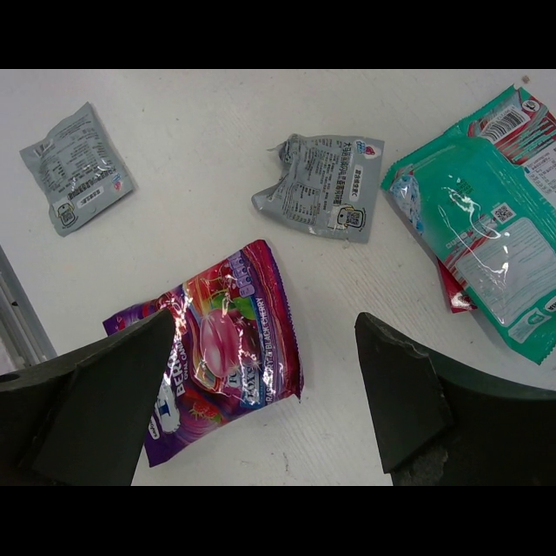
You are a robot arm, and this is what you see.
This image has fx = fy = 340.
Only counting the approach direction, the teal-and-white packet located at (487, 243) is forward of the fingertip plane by 9.5 cm.
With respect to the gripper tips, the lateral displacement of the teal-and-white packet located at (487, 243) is 15.7 cm right.
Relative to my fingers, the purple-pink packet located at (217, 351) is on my left.
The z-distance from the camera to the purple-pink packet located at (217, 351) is 26.4 cm.
